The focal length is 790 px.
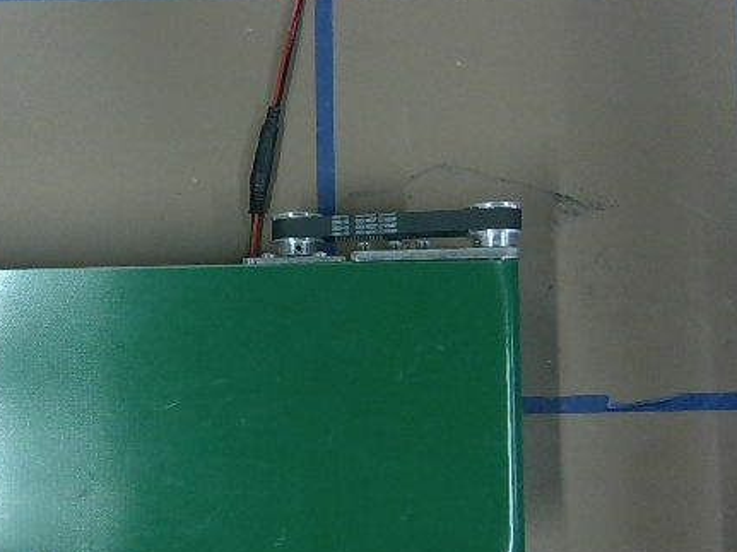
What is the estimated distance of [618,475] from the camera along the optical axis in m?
0.444

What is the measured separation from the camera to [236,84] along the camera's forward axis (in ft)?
1.459

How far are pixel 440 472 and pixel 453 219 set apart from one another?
0.395ft

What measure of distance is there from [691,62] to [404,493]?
28.9 centimetres

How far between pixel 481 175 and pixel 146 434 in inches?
9.02

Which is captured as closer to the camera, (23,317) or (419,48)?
(23,317)

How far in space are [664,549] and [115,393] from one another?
0.311 meters

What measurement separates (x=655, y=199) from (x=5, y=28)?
376 mm

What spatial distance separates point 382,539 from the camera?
1.209 ft

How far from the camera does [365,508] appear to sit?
1.213 ft

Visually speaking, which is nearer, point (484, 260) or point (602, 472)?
point (484, 260)

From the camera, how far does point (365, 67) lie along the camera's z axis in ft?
1.476

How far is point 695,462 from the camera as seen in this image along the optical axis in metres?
0.447

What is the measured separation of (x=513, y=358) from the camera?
38.0 cm

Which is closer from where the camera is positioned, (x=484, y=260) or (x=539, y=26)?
(x=484, y=260)

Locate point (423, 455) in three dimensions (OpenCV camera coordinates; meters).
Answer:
(0.026, 0.085, 0.373)

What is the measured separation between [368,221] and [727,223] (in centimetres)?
21.1

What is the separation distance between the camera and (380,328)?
37.5cm

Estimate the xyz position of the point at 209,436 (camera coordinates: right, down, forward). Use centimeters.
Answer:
(-7.6, 7.6, 36.8)

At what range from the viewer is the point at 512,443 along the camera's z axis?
0.376 meters

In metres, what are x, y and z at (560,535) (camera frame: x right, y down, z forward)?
(0.107, 0.145, 0.440)
